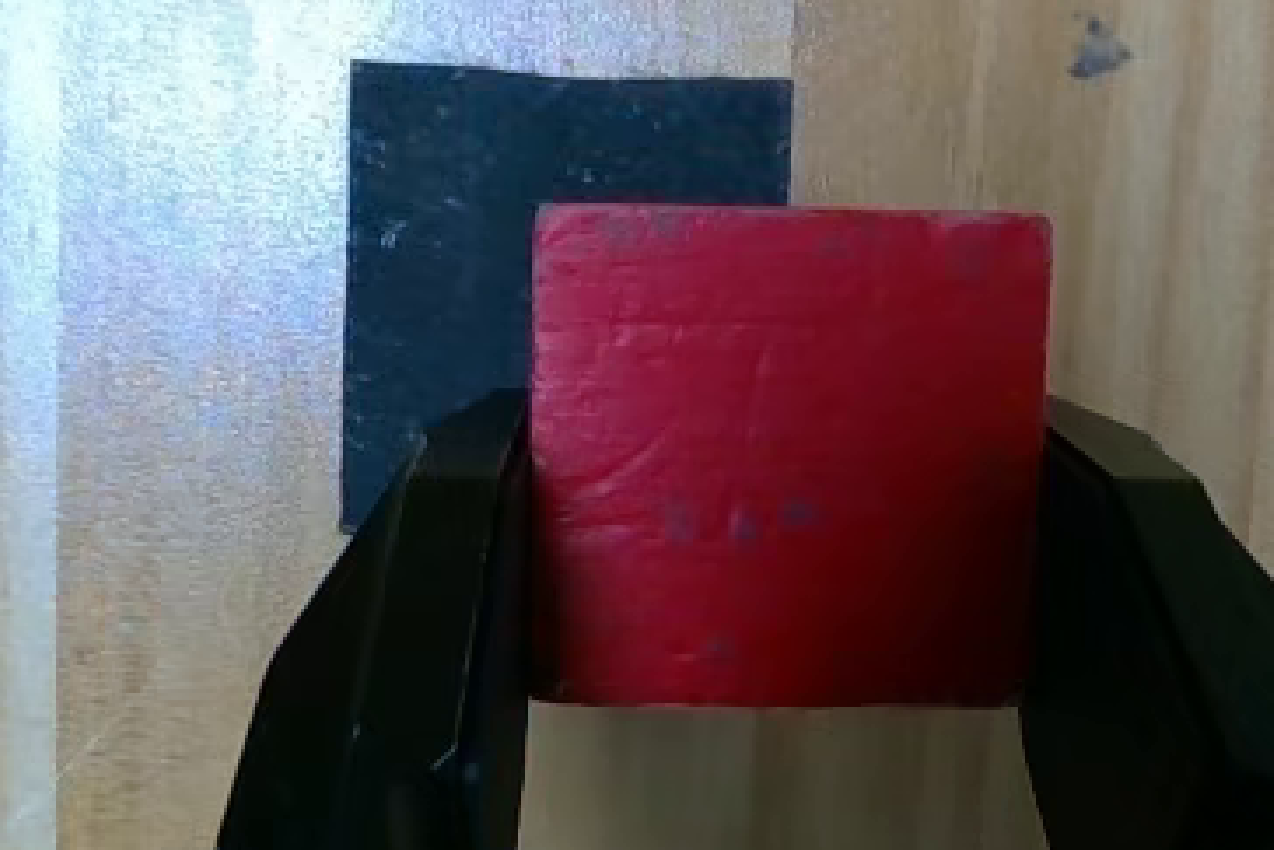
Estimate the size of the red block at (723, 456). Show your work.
Actual size ≈ 4.3 cm
Edge pixels: (533, 456), (1037, 456)
Size in the image = 1037 - 533 = 504 px
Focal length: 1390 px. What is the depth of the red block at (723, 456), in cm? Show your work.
Distance from the camera = focal length * actual size / size in the image = 1390 * 4.3 / 504 = 11.9 cm
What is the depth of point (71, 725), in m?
0.159
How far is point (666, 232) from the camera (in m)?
0.114
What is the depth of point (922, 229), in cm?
11.5
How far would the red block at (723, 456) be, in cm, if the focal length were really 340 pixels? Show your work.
Distance from the camera = focal length * actual size / size in the image = 340 * 4.3 / 504 = 2.9 cm
